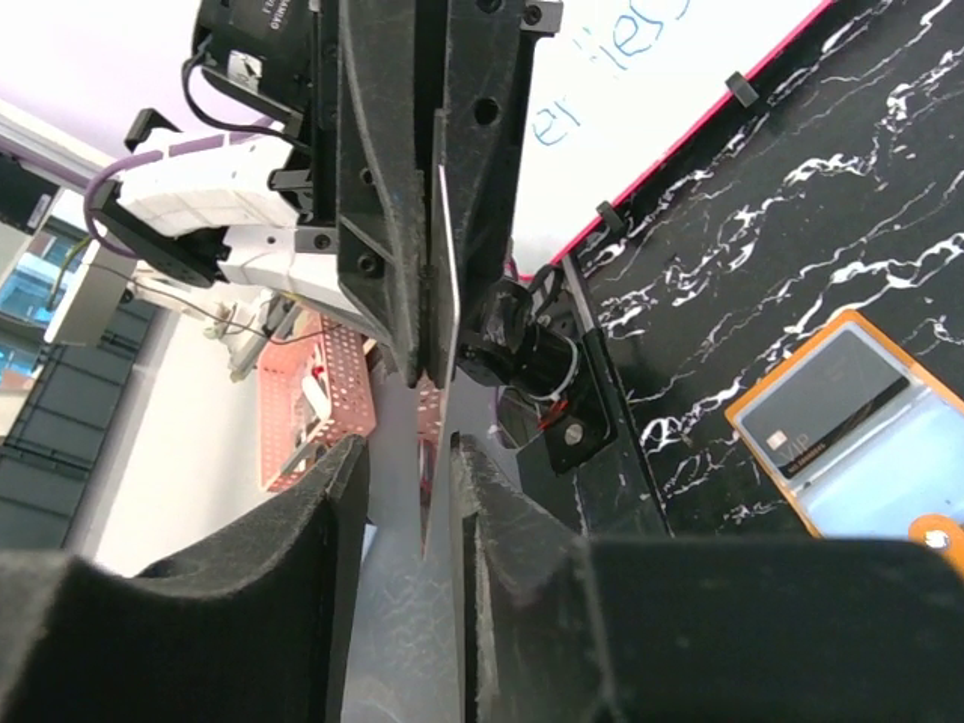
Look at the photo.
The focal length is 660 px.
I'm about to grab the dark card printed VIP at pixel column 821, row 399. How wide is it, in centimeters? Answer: 5.1 cm
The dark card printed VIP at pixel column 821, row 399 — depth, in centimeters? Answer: 39.3 cm
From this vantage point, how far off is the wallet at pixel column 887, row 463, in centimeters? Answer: 35.0 cm
